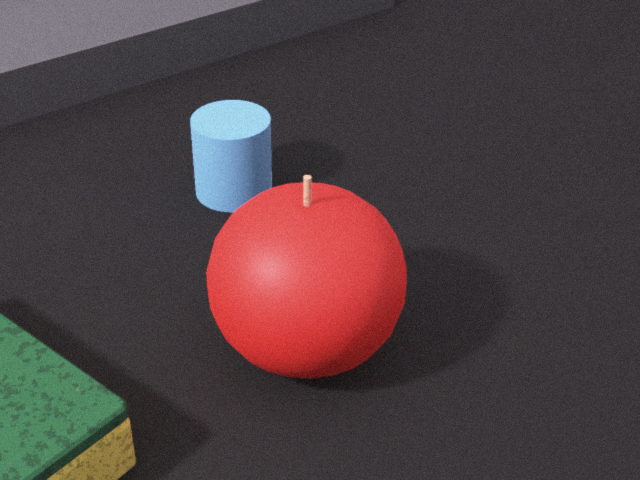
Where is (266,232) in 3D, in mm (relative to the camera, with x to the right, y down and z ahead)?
(-16, -2, 299)

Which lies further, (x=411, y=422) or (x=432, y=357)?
(x=432, y=357)

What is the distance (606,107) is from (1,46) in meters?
0.317

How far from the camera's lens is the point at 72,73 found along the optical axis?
470 mm

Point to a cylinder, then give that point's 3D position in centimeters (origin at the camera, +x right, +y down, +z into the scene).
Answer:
(231, 153), at (-3.5, -3.5, 39.0)

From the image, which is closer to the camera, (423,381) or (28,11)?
(423,381)

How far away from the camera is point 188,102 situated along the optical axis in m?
0.482

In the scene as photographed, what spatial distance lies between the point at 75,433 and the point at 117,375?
0.058 meters

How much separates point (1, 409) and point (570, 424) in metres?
0.176

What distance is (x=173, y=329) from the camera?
34.9 centimetres

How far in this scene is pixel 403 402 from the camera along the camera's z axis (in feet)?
1.055

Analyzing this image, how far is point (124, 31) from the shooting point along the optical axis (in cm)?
54.0

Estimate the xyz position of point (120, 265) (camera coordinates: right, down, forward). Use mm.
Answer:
(-77, 10, 378)

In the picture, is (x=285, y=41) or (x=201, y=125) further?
(x=285, y=41)

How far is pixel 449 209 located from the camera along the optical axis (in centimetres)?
41.1

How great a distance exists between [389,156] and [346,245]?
0.154m

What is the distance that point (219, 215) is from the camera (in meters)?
0.405

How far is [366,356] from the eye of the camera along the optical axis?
12.32 inches
